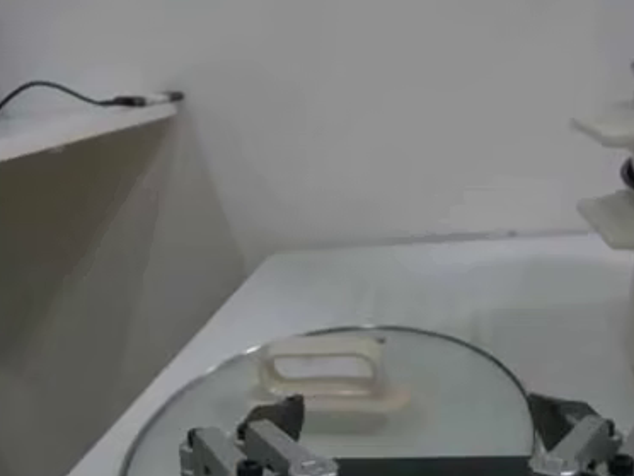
Taking depth into account, what's the distance between pixel (483, 369) and pixel (631, 45)? Measure in cm.
=> 42.7 centimetres
Pixel (358, 152) and pixel (60, 458): distance? Measure in cm.
=> 76.6 centimetres
distance camera pixel (483, 369)
Measure in cm.
=> 42.6 centimetres
Depth of pixel (74, 33) from the viewer? Measure in cm.
=> 77.2 centimetres
camera to pixel (631, 45) distance pls
Measure in cm.
=> 60.0 centimetres
